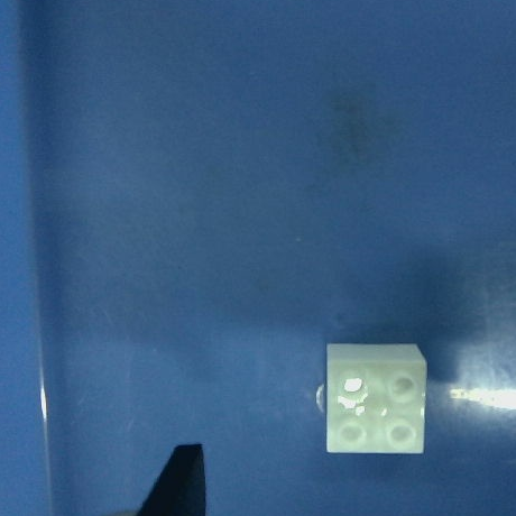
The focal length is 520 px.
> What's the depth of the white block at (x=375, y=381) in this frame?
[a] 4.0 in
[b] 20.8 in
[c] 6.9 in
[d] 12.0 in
[c] 6.9 in
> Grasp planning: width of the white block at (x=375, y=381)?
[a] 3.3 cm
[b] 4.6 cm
[a] 3.3 cm
